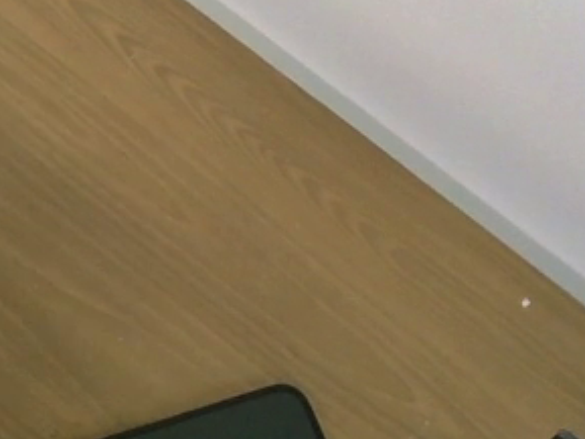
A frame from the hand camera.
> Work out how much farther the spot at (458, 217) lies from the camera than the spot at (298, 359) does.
Something like 101 mm.
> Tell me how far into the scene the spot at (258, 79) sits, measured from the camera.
Its depth is about 496 mm.
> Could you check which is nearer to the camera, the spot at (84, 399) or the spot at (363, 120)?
The spot at (84, 399) is in front.
